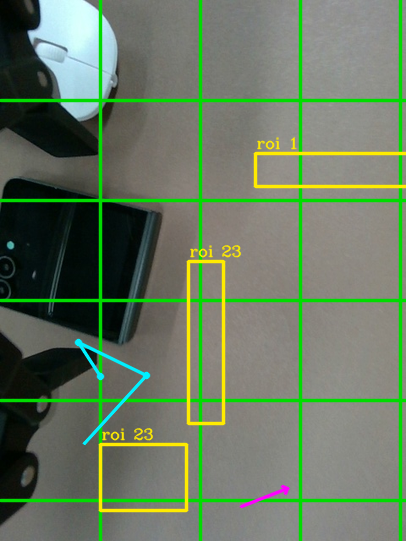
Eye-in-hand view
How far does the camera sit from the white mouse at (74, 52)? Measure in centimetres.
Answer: 14.9cm.
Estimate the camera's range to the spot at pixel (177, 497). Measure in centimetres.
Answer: 18.9cm.
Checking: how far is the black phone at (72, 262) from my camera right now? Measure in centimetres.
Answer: 16.6cm.
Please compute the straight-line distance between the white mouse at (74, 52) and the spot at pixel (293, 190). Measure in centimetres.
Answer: 12.1cm.
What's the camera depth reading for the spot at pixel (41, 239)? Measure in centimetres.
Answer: 16.7cm.
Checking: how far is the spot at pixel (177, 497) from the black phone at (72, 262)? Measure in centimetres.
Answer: 14.7cm.
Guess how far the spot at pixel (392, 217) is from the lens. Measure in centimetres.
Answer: 15.8cm.
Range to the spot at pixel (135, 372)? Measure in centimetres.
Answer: 18.3cm.
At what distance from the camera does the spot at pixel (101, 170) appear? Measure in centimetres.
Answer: 17.2cm.
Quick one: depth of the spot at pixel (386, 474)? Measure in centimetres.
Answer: 17.3cm.
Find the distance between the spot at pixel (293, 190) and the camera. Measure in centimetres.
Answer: 16.2cm.
